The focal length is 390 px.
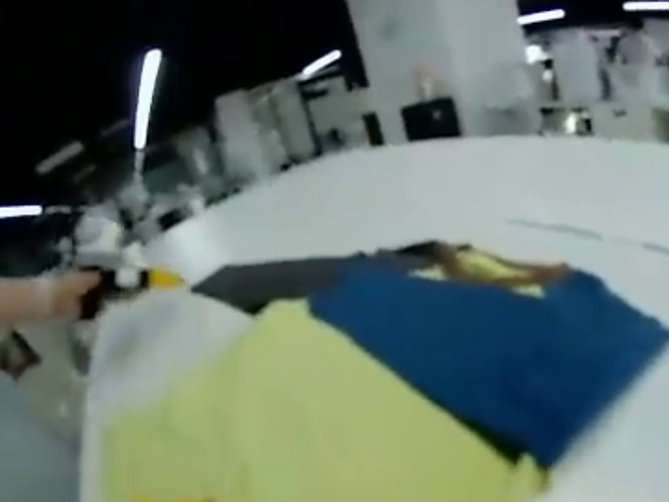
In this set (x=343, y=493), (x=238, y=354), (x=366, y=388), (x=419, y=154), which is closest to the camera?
(x=343, y=493)

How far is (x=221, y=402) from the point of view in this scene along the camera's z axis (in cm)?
30.4

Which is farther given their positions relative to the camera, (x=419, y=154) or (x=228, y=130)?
(x=228, y=130)

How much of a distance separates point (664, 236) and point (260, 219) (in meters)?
0.88

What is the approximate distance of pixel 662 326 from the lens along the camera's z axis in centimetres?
19.3

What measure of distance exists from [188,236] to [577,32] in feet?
7.67

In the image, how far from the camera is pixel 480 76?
103.56 inches

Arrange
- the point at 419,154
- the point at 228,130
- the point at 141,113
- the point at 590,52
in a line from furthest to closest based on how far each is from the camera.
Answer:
1. the point at 228,130
2. the point at 141,113
3. the point at 590,52
4. the point at 419,154

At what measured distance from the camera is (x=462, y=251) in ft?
1.30

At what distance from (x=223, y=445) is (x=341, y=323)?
15.1cm

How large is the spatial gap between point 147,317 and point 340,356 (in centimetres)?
46.8

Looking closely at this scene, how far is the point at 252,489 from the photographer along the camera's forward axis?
20.5 centimetres

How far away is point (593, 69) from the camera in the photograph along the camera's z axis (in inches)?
70.26

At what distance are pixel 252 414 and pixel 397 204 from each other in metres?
0.49

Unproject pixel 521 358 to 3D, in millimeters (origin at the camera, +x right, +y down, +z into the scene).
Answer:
(119, 67, 221)

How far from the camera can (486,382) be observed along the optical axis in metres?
0.21

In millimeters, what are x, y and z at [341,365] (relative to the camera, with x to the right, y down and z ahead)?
(4, 87, 289)

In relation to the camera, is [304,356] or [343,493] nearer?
[343,493]

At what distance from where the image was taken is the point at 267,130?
6.10m

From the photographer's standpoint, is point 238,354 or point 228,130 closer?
point 238,354

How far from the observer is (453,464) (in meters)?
0.17

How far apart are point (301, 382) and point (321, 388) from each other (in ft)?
0.07

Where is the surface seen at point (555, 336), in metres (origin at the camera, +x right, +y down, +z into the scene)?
(0.149, 0.055, 0.228)
